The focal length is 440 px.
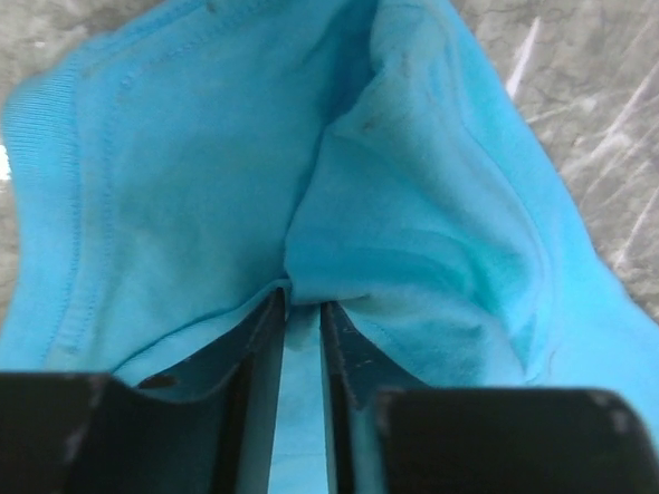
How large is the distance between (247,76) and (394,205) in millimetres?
63

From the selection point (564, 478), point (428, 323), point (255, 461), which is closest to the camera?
point (564, 478)

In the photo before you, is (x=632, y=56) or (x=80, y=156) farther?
(x=632, y=56)

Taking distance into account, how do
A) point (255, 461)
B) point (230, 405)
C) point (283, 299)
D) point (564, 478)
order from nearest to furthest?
point (564, 478) < point (230, 405) < point (255, 461) < point (283, 299)

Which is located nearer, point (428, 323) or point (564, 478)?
point (564, 478)

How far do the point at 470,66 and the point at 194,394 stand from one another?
12.0cm

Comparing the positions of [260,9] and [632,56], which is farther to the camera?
[632,56]

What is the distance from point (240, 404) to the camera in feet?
0.230

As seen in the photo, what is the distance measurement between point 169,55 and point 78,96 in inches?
0.93

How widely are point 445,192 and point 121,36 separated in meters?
0.103

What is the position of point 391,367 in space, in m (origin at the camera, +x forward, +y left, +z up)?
(0.085, -0.012, -0.023)

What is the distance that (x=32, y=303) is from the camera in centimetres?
12.6

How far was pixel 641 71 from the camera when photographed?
0.542ft

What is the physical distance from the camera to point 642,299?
0.863 feet

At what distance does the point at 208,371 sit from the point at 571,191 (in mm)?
172

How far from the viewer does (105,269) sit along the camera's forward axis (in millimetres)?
128

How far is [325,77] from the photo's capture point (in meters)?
0.124

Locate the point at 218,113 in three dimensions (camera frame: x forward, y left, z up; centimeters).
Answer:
(11.8, 3.0, 3.6)

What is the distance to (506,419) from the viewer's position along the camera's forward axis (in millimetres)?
32

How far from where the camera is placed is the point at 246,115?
121mm

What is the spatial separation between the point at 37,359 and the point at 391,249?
0.122 m

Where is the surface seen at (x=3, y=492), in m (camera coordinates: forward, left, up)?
(0.028, 0.022, -0.016)

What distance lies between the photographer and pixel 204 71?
0.111 meters
